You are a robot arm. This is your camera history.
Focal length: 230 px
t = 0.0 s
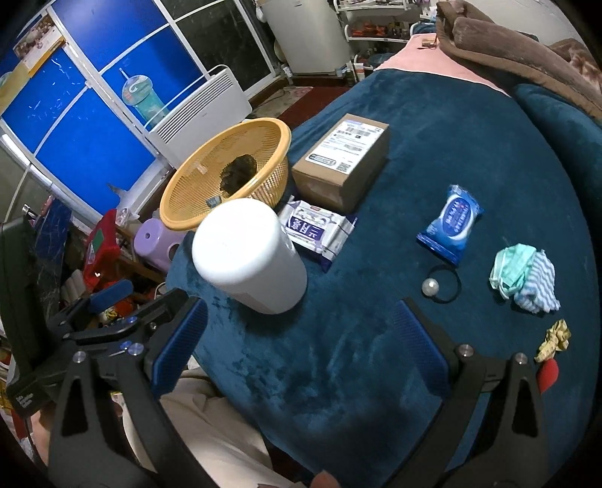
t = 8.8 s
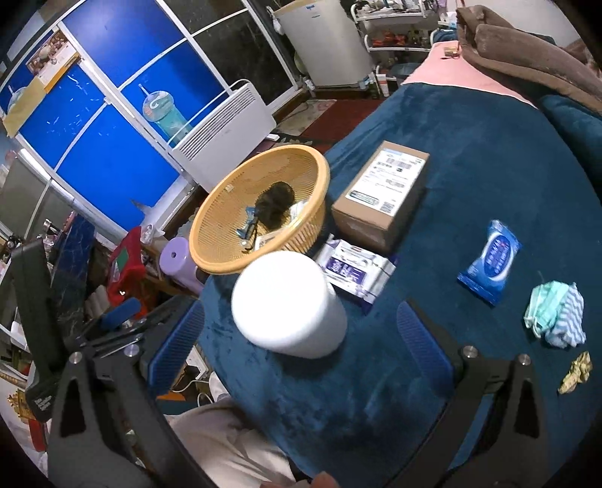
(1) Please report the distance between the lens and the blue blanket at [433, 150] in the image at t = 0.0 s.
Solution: The depth is 14.5 in.
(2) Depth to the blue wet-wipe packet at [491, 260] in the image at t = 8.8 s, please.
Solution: Close to 8.9 in.
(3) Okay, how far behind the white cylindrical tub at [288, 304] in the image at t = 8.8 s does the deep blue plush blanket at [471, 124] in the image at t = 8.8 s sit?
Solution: It's 7.8 in farther away.
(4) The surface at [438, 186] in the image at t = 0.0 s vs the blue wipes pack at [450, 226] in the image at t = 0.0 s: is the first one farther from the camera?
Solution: yes
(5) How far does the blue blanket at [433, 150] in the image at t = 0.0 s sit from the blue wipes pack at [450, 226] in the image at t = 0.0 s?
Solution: Somewhere around 7.6 in.
